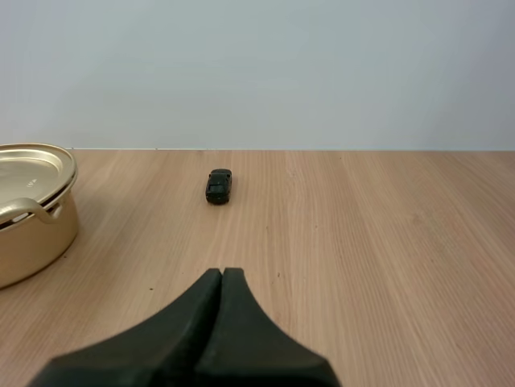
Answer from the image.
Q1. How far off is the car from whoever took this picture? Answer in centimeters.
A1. 36.9

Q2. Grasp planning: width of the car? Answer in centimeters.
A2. 2.9

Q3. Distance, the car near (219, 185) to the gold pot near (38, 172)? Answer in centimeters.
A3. 18.2

